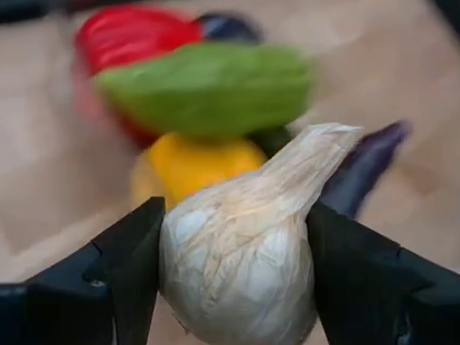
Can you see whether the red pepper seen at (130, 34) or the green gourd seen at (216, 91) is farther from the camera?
red pepper
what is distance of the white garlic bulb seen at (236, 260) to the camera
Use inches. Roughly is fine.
3
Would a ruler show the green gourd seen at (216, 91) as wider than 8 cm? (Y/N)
N.
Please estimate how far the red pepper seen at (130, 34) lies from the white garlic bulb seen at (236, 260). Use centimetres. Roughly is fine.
15
